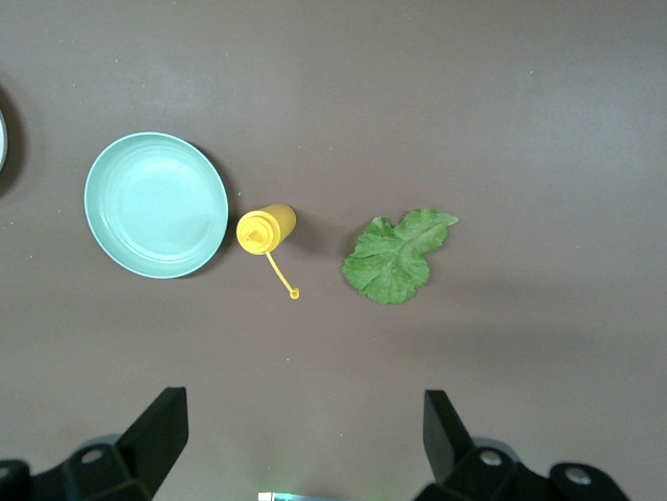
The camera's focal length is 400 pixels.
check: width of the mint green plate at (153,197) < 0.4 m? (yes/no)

yes

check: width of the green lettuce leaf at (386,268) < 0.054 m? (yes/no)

no

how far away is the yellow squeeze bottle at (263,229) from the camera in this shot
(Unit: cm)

41.8 cm

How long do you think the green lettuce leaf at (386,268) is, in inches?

5.6 in

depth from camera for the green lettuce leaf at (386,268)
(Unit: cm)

56.6 cm

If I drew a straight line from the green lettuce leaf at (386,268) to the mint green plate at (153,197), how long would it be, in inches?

13.4 in

